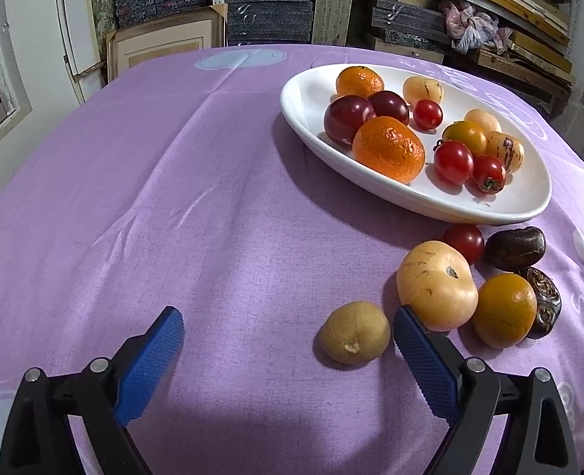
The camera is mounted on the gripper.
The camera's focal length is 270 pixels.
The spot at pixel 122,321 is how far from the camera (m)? 0.119 m
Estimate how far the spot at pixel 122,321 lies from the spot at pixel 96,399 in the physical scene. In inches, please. 3.1 in
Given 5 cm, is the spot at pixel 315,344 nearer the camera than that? no
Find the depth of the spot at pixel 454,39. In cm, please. 81.7 cm
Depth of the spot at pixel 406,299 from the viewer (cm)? 11.1 cm
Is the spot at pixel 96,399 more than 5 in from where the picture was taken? no
